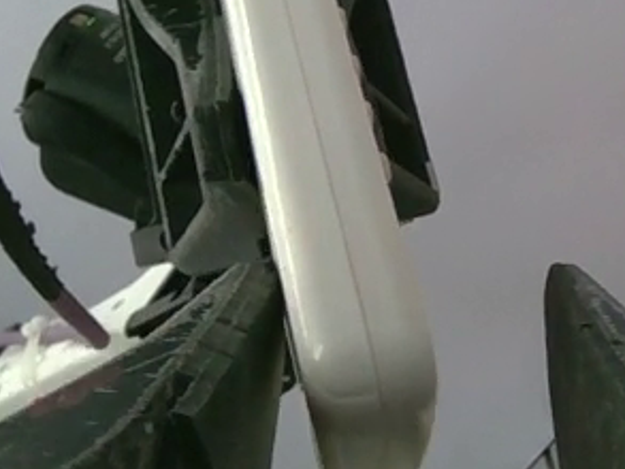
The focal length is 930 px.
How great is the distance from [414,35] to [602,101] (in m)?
0.16

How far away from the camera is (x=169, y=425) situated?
0.09m

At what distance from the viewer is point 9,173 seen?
0.79 m

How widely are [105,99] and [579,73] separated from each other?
1.595 feet

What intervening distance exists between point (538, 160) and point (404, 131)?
0.54 meters

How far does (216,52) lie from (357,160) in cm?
6.6

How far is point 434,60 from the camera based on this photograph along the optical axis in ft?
2.38

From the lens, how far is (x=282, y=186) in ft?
0.41

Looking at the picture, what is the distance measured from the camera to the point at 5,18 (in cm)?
75.2

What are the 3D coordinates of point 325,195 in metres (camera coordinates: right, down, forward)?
(0.002, -0.005, 0.123)

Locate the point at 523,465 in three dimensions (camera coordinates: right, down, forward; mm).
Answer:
(194, 209, 838)

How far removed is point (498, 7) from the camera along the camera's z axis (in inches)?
27.84

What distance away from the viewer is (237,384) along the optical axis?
0.369 feet

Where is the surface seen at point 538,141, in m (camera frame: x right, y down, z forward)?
(0.187, -0.076, 0.739)

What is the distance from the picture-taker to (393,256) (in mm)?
120

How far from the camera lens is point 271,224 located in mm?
125
